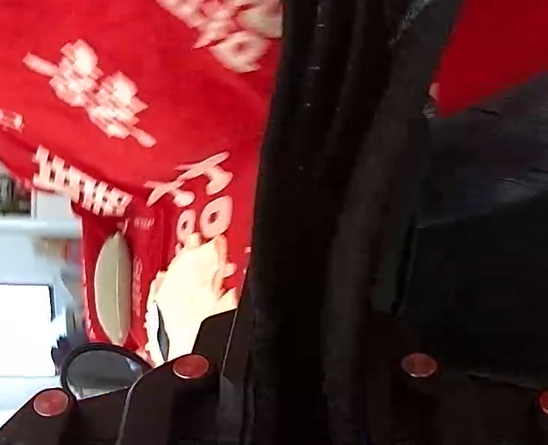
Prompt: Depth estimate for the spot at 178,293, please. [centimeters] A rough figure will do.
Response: about 82 cm

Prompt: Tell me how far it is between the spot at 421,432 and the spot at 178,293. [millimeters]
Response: about 775 mm

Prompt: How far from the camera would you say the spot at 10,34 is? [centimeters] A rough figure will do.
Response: about 47 cm

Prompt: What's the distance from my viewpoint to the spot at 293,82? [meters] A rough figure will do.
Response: about 0.08 m

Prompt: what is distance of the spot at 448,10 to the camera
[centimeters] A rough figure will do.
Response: about 7 cm

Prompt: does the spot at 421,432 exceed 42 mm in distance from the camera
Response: yes

